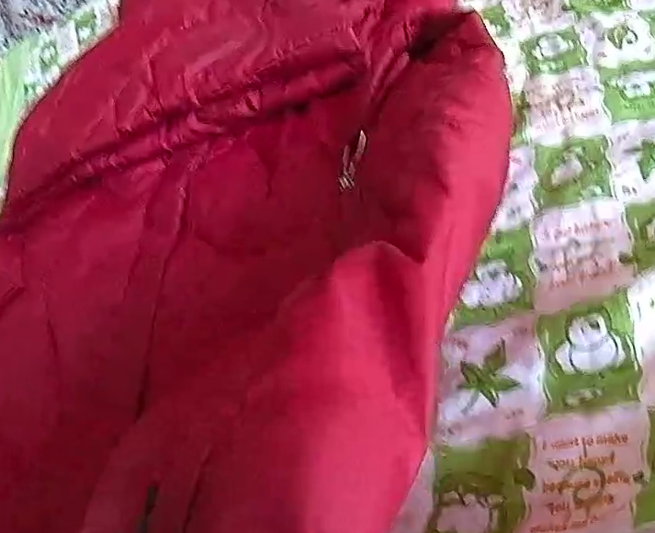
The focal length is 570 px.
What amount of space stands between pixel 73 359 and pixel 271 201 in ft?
0.507

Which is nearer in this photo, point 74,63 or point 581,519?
point 581,519

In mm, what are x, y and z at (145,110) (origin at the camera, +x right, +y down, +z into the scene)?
(-122, -112, 370)

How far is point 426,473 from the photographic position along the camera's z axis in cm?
20.1

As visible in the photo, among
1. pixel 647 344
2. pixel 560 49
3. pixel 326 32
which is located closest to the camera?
pixel 647 344

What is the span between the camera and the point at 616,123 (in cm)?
23.8

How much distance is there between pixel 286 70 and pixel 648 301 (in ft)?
0.815

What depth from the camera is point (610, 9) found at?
0.280 m

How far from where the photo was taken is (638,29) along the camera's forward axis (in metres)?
0.262

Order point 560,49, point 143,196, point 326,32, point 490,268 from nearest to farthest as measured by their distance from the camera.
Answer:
point 490,268, point 560,49, point 326,32, point 143,196

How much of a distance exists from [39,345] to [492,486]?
294mm

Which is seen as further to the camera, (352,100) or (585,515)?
(352,100)

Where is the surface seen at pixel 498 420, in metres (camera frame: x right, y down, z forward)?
(0.064, 0.054, 0.196)

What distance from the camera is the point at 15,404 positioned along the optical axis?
310mm

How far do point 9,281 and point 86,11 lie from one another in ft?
1.425

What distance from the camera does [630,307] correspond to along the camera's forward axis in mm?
184

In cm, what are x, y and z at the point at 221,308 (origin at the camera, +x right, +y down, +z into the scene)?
(-5.3, 2.1, 27.9)

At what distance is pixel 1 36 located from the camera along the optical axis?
27.54 inches

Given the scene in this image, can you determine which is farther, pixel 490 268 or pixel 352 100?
pixel 352 100

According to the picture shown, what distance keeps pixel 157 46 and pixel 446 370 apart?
311 millimetres

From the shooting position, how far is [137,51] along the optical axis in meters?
0.392

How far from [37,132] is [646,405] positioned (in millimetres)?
473

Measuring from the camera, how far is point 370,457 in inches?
3.83
